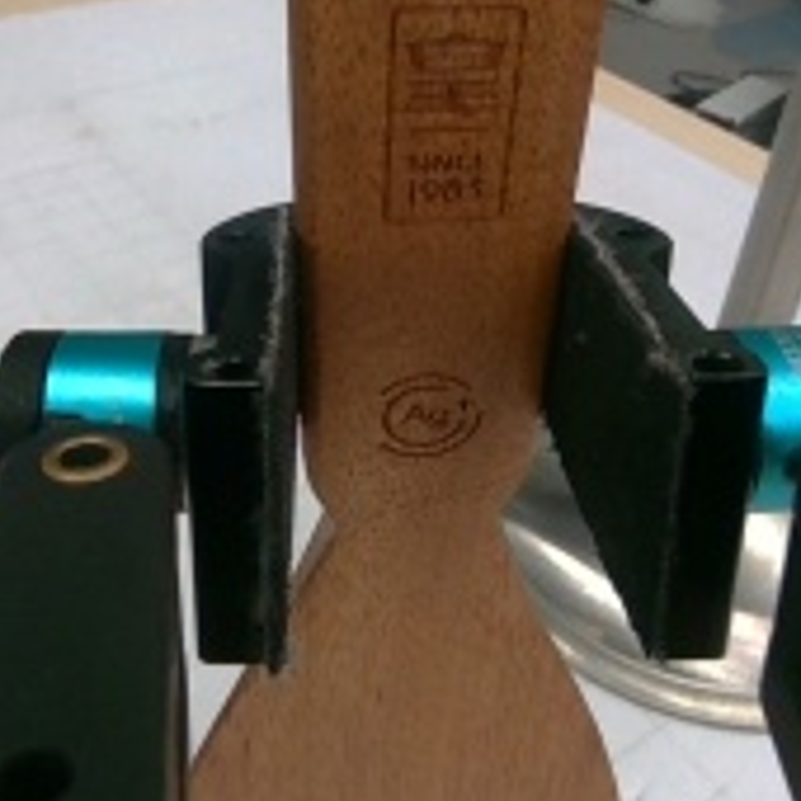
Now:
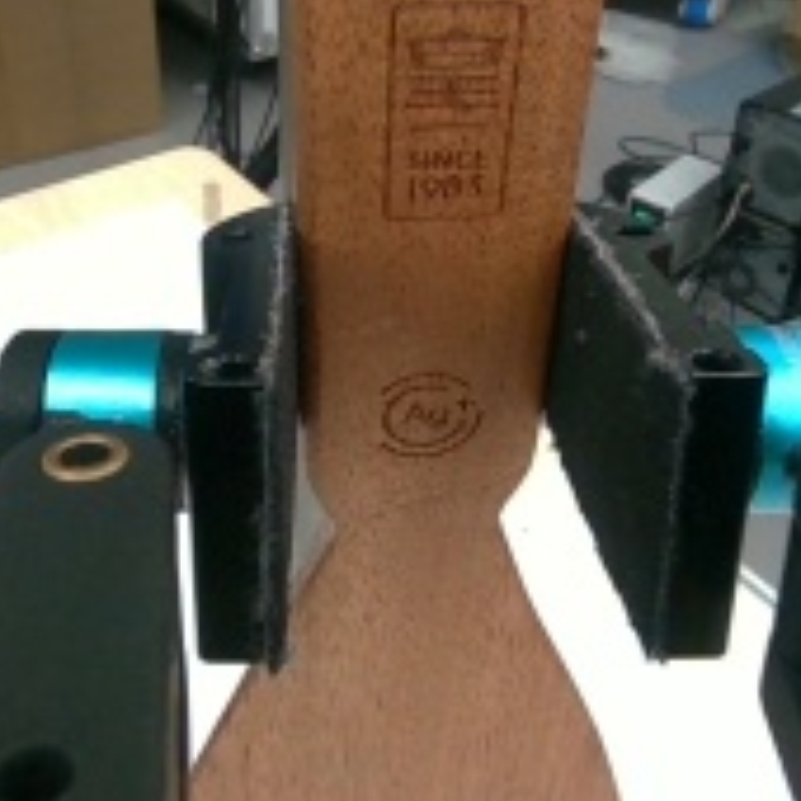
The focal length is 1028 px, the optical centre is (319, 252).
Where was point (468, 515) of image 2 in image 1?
moved
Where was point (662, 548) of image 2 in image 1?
on the gripper
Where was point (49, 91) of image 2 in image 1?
out of view
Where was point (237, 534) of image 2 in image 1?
on the gripper
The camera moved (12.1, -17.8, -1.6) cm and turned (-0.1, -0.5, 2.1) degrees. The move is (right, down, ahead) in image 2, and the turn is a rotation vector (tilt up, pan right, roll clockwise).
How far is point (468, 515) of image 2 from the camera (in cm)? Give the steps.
In image 1: it moved, so can't triangulate
Depth ≈ 10.0 cm
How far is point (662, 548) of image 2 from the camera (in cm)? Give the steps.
In image 1: it moves with the camera, so can't triangulate
Depth ≈ 7.5 cm
